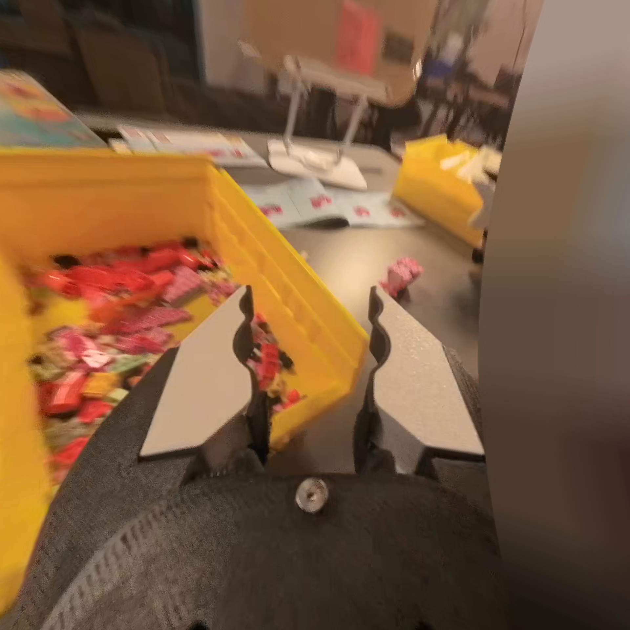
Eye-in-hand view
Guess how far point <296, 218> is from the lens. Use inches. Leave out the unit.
18
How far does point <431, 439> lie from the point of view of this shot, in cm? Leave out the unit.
6
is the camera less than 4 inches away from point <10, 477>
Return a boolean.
False
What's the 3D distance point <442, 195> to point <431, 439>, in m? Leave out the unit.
0.61
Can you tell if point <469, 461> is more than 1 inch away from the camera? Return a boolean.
True
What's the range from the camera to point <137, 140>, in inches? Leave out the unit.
19
